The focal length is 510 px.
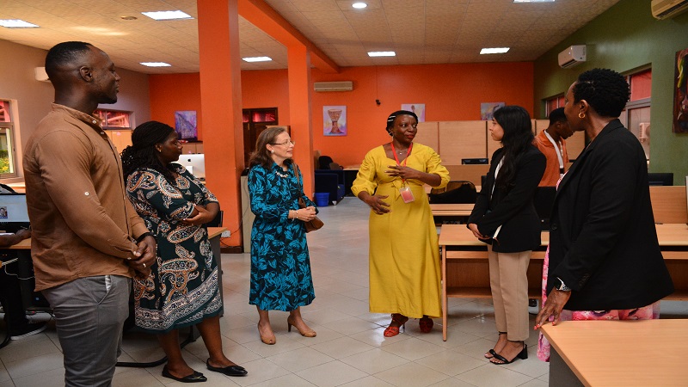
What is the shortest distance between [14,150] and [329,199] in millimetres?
6713

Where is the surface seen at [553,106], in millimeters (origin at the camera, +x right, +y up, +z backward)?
(5083, 2119, -12477)

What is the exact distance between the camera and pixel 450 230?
13.3 feet

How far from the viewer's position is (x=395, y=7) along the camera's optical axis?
8367mm

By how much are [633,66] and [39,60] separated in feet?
37.3

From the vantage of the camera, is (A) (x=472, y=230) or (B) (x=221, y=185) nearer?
(A) (x=472, y=230)

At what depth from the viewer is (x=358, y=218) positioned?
32.5 ft

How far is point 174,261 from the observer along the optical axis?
2943mm

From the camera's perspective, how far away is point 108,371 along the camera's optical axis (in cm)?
187

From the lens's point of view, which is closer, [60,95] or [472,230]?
[60,95]

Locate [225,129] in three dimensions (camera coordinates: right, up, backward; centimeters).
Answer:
(-154, 83, -668)

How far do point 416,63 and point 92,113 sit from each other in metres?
13.2

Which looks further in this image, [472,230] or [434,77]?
[434,77]

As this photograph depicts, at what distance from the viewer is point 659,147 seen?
6.95 meters

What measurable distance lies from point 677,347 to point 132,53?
491 inches

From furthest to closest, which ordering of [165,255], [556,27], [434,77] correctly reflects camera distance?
[434,77], [556,27], [165,255]

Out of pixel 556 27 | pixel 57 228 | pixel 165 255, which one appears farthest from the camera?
pixel 556 27

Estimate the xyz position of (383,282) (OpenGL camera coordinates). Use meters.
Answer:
(0.29, -0.66, -3.80)

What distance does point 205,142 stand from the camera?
6.70 m

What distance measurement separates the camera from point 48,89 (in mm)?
11180

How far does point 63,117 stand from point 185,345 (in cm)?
242

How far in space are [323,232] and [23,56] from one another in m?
7.46

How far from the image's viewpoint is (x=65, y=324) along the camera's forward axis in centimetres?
178
